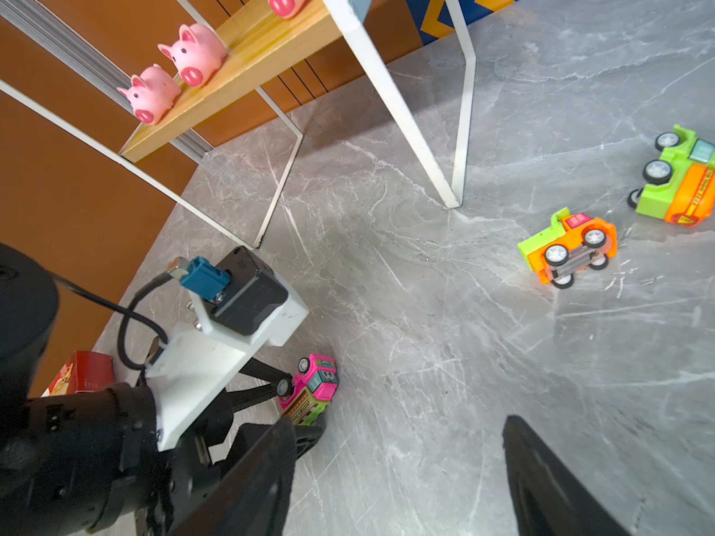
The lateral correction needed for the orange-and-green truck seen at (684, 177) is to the right.
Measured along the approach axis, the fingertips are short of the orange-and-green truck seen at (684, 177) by 4 inches.
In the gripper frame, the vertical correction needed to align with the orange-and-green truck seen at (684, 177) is 2 inches up.
